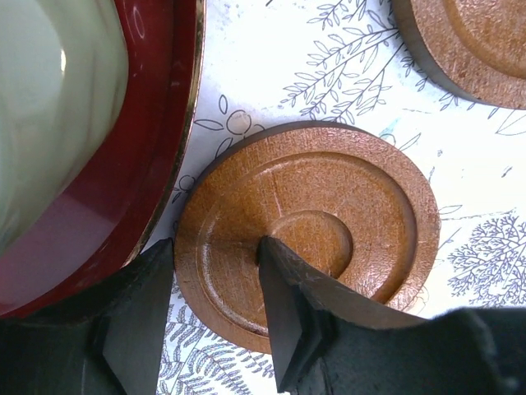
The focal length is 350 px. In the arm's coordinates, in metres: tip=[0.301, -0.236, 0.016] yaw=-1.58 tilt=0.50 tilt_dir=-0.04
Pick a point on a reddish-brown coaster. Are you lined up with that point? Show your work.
Reddish-brown coaster: pixel (487, 45)
Spot straight below the gripper: (214, 245)
Error right in the picture ≈ 0.089 m
Error up in the picture ≈ 0.078 m
Picture right, in the arm's axes = (cos(yaw), sin(yaw)) = (cos(-1.58), sin(-1.58)) = (-0.009, -1.000)
Picture up, in the arm's axes = (-sin(yaw), cos(yaw)) = (1.000, -0.009)
Move = error right · picture right + error up · picture up = 0.089 · (-0.009, -1.000) + 0.078 · (1.000, -0.009) = (0.077, -0.090) m
Target = tip + move = (0.301, -0.236) + (0.077, -0.090) = (0.378, -0.326) m
Length of the move = √(0.077² + (-0.090)²) = 0.118 m
Lined up (within 0.02 m)? 0.118 ≥ 0.02, so no
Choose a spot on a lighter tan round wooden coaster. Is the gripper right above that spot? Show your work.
Lighter tan round wooden coaster: pixel (313, 184)
Spot straight below the gripper: (214, 245)
Error right in the picture ≈ 0.039 m
Error up in the picture ≈ 0.028 m
Picture right, in the arm's axes = (cos(yaw), sin(yaw)) = (cos(-1.58), sin(-1.58)) = (-0.009, -1.000)
Picture up, in the arm's axes = (-sin(yaw), cos(yaw)) = (1.000, -0.009)
Move = error right · picture right + error up · picture up = 0.039 · (-0.009, -1.000) + 0.028 · (1.000, -0.009) = (0.028, -0.039) m
Target = tip + move = (0.301, -0.236) + (0.028, -0.039) = (0.329, -0.275) m
Length of the move = √(0.028² + (-0.039)²) = 0.048 m
Lined up (within 0.02 m)? 0.048 ≥ 0.02, so no
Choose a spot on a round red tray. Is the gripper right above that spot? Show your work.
Round red tray: pixel (88, 234)
Spot straight below the gripper: (214, 245)
Error right in the picture ≈ -0.051 m
Error up in the picture ≈ 0.007 m
Picture right, in the arm's axes = (cos(yaw), sin(yaw)) = (cos(-1.58), sin(-1.58)) = (-0.009, -1.000)
Picture up, in the arm's axes = (-sin(yaw), cos(yaw)) = (1.000, -0.009)
Move = error right · picture right + error up · picture up = -0.051 · (-0.009, -1.000) + 0.007 · (1.000, -0.009) = (0.007, 0.051) m
Target = tip + move = (0.301, -0.236) + (0.007, 0.051) = (0.308, -0.185) m
Length of the move = √(0.007² + 0.051²) = 0.051 m
Lined up (within 0.02 m)? 0.051 ≥ 0.02, so no
